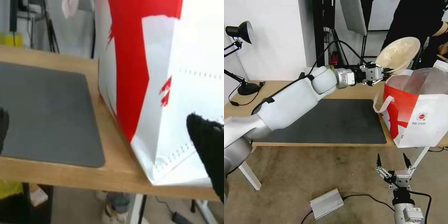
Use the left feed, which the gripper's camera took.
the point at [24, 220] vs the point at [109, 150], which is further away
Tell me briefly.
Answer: The point at [24, 220], by depth.
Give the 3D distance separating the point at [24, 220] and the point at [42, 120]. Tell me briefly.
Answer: It's about 1049 mm.
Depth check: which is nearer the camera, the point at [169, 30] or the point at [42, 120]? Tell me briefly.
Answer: The point at [169, 30] is the nearer one.
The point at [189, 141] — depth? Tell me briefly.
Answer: I'd estimate 242 mm.
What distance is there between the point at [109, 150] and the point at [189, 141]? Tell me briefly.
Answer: 102 mm
